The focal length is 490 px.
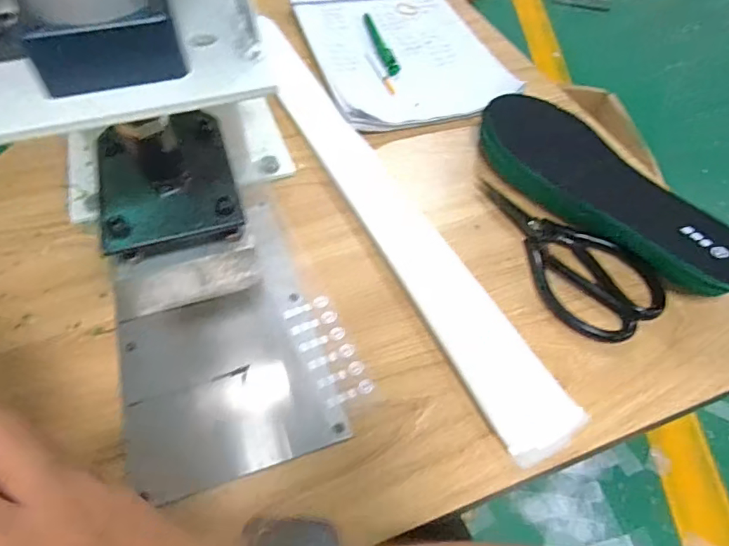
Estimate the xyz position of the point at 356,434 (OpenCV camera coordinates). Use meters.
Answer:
(-0.006, 0.109, 0.330)

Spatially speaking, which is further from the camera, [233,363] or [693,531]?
[693,531]

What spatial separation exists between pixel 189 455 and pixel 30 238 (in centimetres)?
25.7

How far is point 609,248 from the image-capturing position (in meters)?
0.422

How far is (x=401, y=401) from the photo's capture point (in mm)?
345

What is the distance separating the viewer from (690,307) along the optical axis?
397 millimetres

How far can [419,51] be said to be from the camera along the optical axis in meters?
0.617

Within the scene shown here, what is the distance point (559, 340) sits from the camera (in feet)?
1.241

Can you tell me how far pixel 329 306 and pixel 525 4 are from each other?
243.3cm

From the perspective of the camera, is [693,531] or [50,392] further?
[693,531]

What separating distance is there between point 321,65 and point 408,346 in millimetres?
385

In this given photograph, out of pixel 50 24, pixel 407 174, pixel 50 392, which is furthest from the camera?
pixel 407 174

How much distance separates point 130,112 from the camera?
207mm

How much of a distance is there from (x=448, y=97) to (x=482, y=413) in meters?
0.364

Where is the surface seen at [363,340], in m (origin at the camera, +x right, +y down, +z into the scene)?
(-0.001, 0.051, 0.373)

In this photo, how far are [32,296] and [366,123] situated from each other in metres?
0.341

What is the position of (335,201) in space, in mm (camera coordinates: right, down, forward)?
(-27, -67, 458)

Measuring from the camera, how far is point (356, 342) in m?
0.372

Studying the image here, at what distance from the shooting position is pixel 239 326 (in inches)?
14.76

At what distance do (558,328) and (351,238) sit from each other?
0.609 feet

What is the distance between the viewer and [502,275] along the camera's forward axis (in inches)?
16.43

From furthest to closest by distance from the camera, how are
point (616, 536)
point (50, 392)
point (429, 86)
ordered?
point (616, 536), point (429, 86), point (50, 392)

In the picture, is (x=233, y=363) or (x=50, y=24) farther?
(x=233, y=363)
